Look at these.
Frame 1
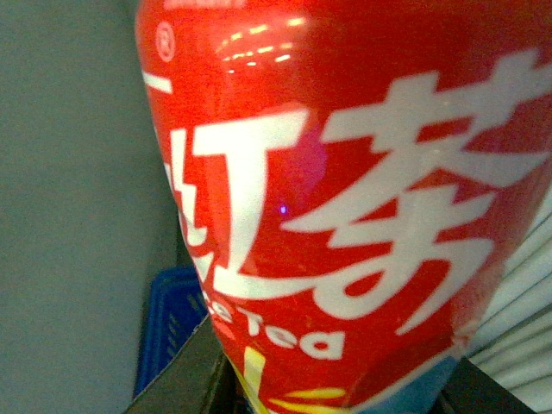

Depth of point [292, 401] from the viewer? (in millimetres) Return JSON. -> {"value_mm": 63}
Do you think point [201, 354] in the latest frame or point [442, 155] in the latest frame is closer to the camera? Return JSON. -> {"value": "point [442, 155] in the latest frame"}
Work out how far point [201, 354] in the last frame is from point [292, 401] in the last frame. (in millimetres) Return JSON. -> {"value_mm": 20}
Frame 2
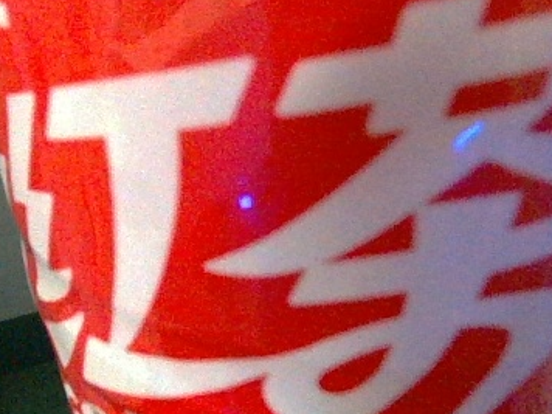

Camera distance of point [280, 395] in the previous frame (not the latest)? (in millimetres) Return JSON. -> {"value_mm": 64}
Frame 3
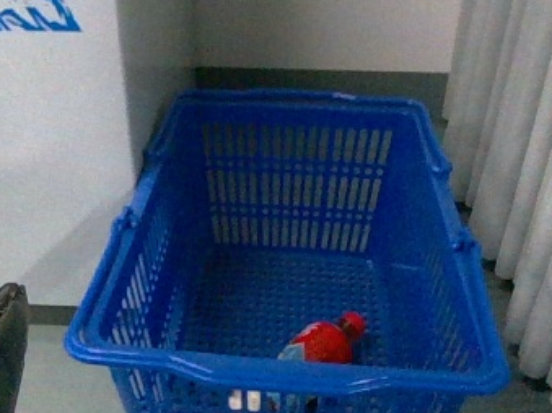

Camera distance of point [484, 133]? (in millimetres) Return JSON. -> {"value_mm": 968}
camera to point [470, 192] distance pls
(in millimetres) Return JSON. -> {"value_mm": 1026}
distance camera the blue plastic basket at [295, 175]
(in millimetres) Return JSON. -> {"value_mm": 917}
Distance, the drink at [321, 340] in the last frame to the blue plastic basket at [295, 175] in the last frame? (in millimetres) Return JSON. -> {"value_mm": 250}
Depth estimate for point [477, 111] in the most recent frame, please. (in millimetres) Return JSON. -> {"value_mm": 1008}
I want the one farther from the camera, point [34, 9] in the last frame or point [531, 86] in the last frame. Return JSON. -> {"value": "point [531, 86] in the last frame"}
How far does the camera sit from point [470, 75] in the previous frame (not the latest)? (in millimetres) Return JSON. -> {"value_mm": 50}
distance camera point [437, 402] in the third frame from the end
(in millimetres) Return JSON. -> {"value_mm": 66}
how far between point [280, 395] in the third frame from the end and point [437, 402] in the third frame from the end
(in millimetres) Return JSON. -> {"value_mm": 31}
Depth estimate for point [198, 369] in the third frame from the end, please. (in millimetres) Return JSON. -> {"value_mm": 66}
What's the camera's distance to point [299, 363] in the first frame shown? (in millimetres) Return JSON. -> {"value_mm": 61}
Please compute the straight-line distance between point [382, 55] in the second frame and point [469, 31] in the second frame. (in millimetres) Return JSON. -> {"value_mm": 7}
